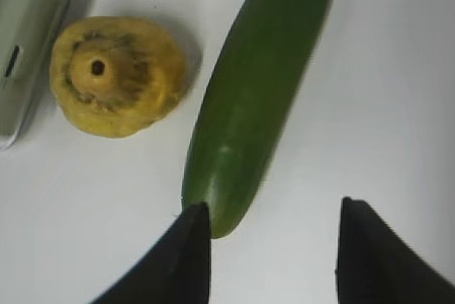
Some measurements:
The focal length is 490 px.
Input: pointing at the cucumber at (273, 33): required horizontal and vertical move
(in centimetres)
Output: 0.4 cm right; 0.8 cm up
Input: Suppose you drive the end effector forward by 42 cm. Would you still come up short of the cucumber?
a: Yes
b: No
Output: b: No
